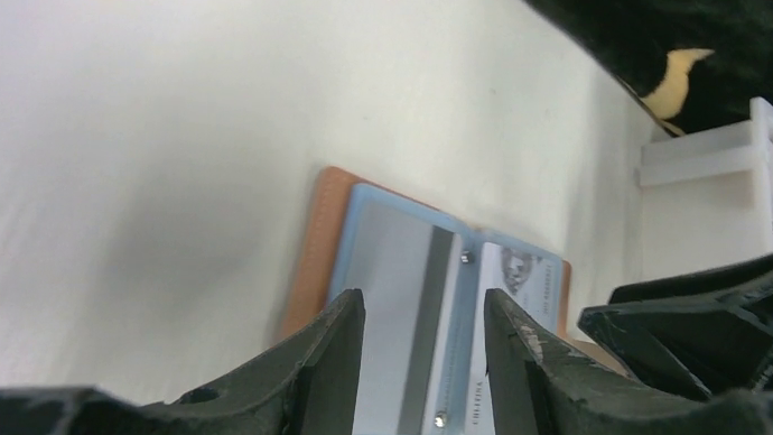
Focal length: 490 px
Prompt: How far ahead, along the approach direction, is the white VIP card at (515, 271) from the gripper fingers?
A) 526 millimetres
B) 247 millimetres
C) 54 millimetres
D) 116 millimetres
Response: C) 54 millimetres

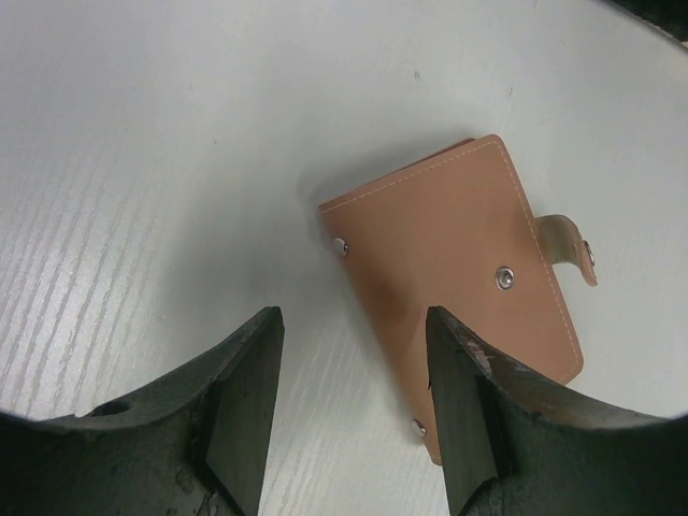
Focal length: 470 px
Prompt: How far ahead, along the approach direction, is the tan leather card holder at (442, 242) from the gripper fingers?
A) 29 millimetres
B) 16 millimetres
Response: A) 29 millimetres

